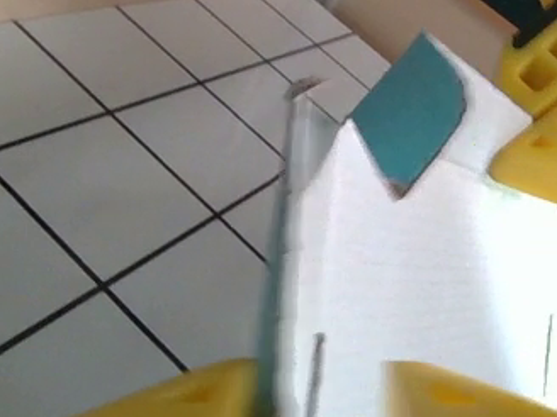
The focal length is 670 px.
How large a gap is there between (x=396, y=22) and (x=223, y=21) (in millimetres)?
248

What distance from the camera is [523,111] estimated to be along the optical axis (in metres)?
0.20

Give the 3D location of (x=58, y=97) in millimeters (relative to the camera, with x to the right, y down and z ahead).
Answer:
(-138, -71, 425)

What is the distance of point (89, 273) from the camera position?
0.35 m

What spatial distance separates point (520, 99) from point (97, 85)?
1.051 feet

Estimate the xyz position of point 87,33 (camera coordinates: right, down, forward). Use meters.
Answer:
(-0.140, -0.129, 0.489)

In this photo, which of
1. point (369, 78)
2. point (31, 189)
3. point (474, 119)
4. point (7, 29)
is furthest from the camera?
point (369, 78)

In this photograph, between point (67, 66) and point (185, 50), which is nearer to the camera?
point (67, 66)

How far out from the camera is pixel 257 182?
46.8cm

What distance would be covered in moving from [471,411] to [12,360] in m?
0.26

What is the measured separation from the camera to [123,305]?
1.130ft

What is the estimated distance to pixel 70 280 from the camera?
33.8 cm

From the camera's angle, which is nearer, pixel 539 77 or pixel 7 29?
pixel 539 77

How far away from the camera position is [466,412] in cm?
7.6

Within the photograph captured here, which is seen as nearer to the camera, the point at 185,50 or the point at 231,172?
the point at 231,172

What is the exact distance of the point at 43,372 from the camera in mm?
300

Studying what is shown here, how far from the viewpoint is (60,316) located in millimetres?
324

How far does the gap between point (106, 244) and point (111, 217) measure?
2.1 centimetres

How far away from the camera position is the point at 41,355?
0.997ft

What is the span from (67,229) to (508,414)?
314mm

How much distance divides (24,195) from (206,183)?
4.67 inches

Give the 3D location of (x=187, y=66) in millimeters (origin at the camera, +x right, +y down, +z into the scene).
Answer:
(-71, -112, 527)

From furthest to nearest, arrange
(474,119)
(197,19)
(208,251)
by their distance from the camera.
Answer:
(197,19), (208,251), (474,119)
